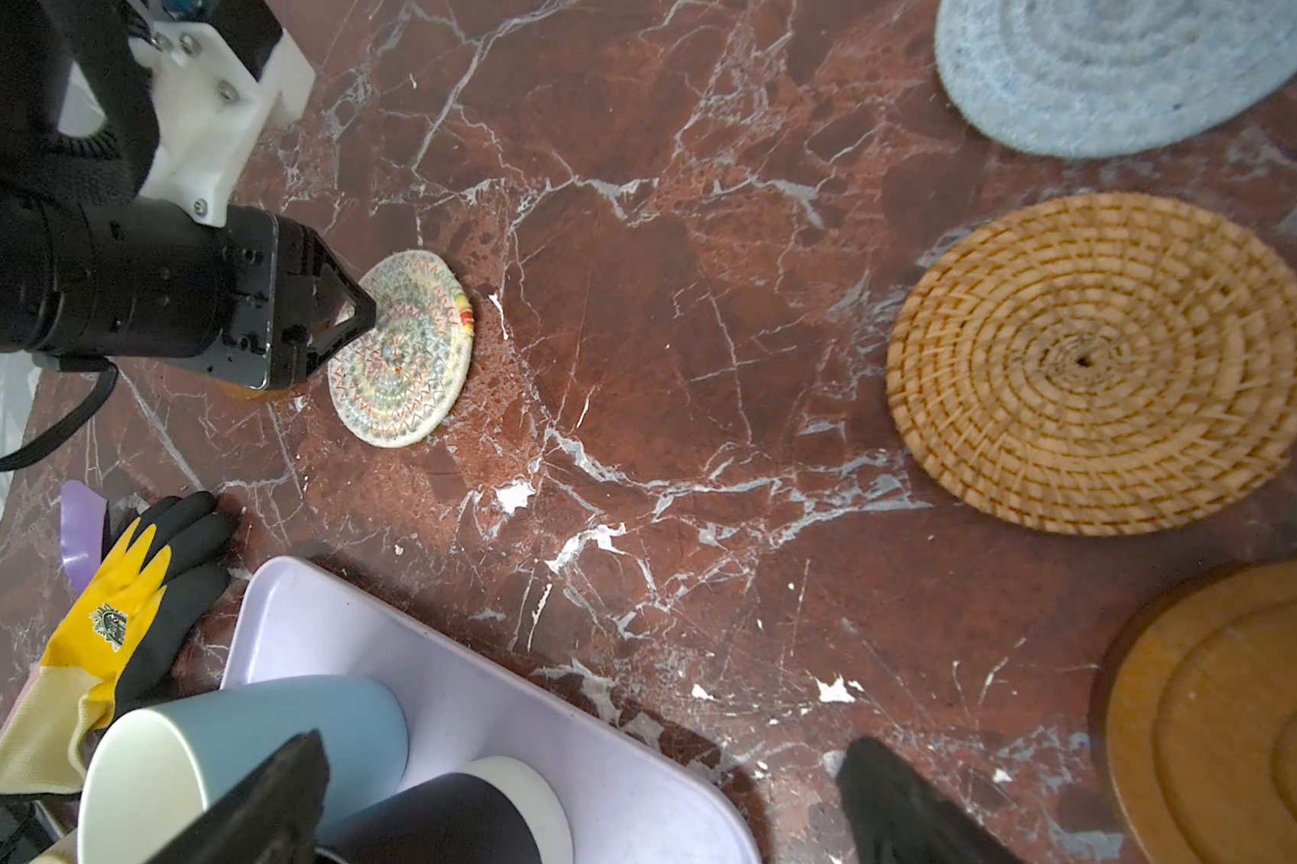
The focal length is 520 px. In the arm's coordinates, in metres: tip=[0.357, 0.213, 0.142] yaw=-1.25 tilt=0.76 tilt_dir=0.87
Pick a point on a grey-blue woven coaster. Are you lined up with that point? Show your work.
Grey-blue woven coaster: at (1103, 69)
Going straight down, the gripper lands at: (714, 642)
Error right in the image ≈ 0.140 m
Error up in the image ≈ 0.183 m
Image right, in the arm's axes = (cos(yaw), sin(yaw)) = (cos(-1.25), sin(-1.25)) = (0.315, -0.949)
Image up, in the arm's axes = (-sin(yaw), cos(yaw)) = (0.949, 0.315)
Move = error right × image right + error up × image up = 0.140 × (0.315, -0.949) + 0.183 × (0.949, 0.315) = (0.218, -0.075) m
Target = tip + move = (0.357, 0.213) + (0.218, -0.075) = (0.575, 0.138) m
Distance to move = √(0.218² + (-0.075)²) = 0.231 m
Lined up (within 0.02 m)? 0.231 ≥ 0.02, so no
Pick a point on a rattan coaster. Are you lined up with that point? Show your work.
Rattan coaster: at (1103, 361)
Going straight down, the gripper lands at: (714, 642)
Error right in the image ≈ 0.129 m
Error up in the image ≈ 0.090 m
Image right, in the arm's axes = (cos(yaw), sin(yaw)) = (cos(-1.25), sin(-1.25)) = (0.315, -0.949)
Image up, in the arm's axes = (-sin(yaw), cos(yaw)) = (0.949, 0.315)
Move = error right × image right + error up × image up = 0.129 × (0.315, -0.949) + 0.090 × (0.949, 0.315) = (0.126, -0.094) m
Target = tip + move = (0.357, 0.213) + (0.126, -0.094) = (0.483, 0.119) m
Distance to move = √(0.126² + (-0.094)²) = 0.157 m
Lined up (within 0.02 m)? 0.157 ≥ 0.02, so no
